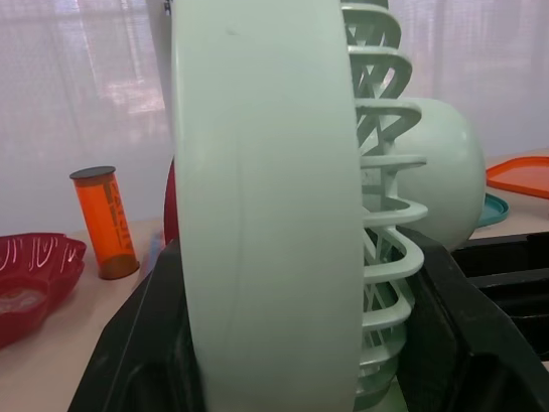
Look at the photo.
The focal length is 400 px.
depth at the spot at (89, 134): 724 mm
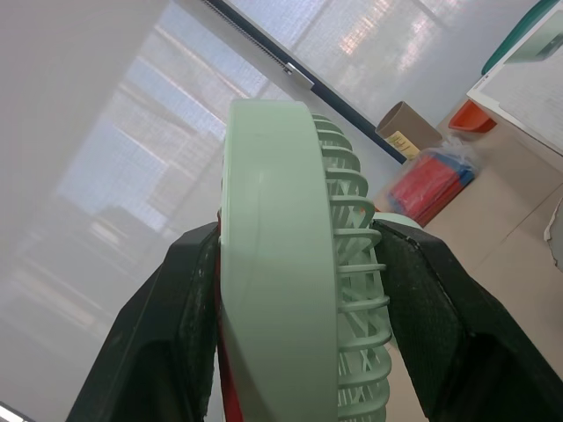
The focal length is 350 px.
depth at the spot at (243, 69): 804 mm
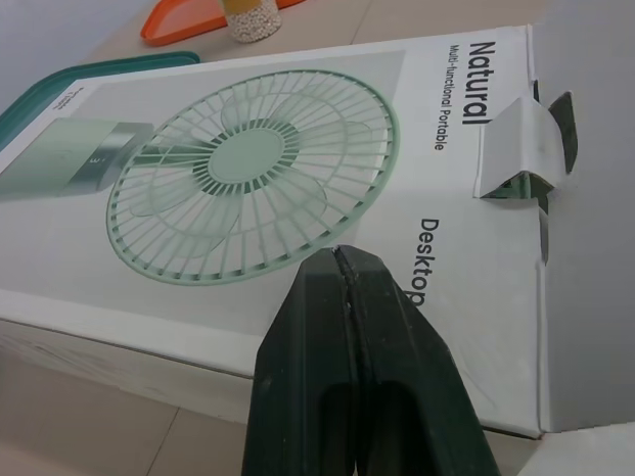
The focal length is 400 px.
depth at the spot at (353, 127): 143 mm
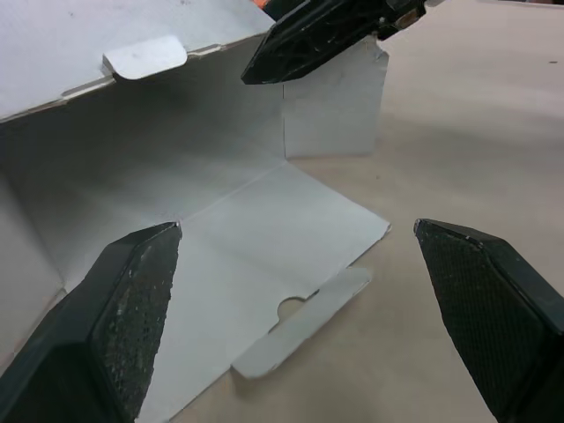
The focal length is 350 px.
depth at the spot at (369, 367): 124 mm
